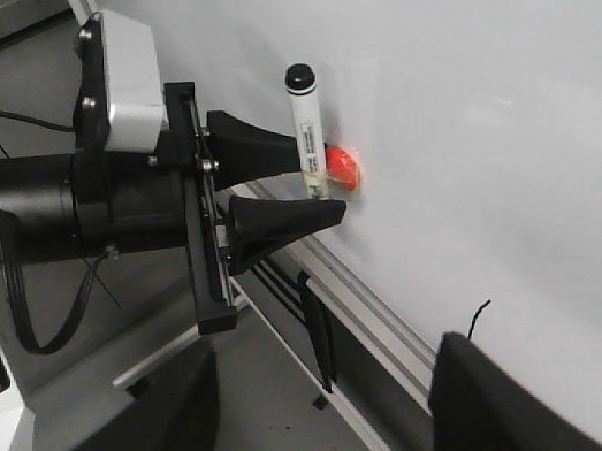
(1) How far away from the viewer does point <281, 161> sit (millimeters)? Leave out the unit.
Solution: 328
(2) In the actual world, point <449, 166> is how far from point <103, 323> (millimeters)? Leave out the unit.
Solution: 1282
(3) How far away from the viewer does point <103, 323> sit (millimeters)? Leave out the unit.
Solution: 1386
(4) Taking point <100, 93> as the reference, how far behind it is point <234, 436> in depth (millimeters)? Leave out the unit.
Solution: 1038
